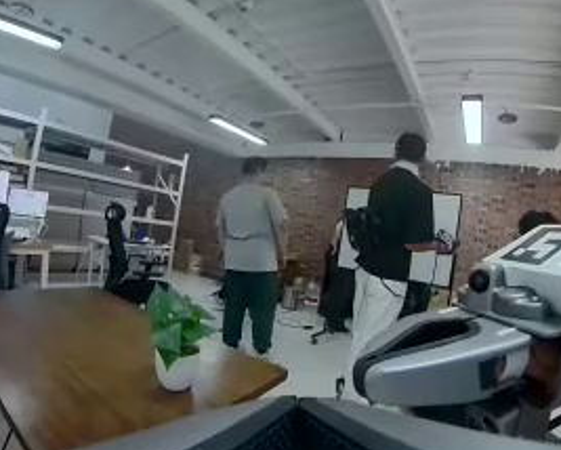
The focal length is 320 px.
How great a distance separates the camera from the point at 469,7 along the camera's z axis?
1847 mm

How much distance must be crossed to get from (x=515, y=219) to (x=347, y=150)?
2.567m

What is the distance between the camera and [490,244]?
3576mm

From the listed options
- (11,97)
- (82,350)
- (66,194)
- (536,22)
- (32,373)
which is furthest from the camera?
(66,194)

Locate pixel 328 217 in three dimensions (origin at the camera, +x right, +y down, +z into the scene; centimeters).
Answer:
(73.9, -11.6, 483.3)

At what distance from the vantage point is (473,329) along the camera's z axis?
17.2 cm

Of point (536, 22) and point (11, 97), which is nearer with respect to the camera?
point (536, 22)

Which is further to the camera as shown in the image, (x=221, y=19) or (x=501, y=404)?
(x=221, y=19)

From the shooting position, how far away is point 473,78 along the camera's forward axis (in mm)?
2697

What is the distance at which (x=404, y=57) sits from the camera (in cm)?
244.6

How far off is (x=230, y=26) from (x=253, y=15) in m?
0.301

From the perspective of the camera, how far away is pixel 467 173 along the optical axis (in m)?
3.826

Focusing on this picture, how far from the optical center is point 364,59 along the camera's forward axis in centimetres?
288.8

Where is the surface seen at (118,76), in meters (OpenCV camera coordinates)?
(-1.973, -1.826, 3.519)

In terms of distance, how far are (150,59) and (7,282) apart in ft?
9.681

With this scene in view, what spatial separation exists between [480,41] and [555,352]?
2.957 metres

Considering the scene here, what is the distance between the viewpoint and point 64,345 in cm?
68.4

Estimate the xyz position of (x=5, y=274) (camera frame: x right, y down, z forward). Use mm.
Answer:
(-1768, 290, 1677)

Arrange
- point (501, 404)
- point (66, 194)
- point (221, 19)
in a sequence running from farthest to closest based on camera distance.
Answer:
1. point (66, 194)
2. point (221, 19)
3. point (501, 404)

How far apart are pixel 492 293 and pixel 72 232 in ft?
16.841

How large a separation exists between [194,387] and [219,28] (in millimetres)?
3021

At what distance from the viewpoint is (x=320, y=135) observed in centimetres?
512.3

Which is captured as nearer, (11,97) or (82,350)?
(82,350)
